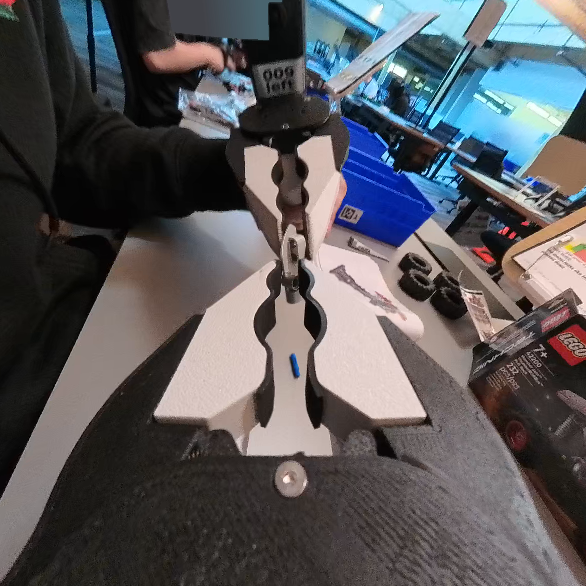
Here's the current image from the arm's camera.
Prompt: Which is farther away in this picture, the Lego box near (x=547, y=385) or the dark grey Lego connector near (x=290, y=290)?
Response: Lego box

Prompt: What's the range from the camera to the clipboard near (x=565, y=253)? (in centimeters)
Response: 41.3

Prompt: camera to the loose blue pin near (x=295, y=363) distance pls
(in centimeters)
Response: 26.7

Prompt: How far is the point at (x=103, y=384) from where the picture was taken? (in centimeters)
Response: 19.5

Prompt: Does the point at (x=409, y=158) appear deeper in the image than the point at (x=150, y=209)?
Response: Yep.

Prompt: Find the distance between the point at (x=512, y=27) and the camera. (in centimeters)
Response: 464.0

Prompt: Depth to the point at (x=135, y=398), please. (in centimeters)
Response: 6.7

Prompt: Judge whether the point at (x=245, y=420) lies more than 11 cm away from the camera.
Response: Nope.

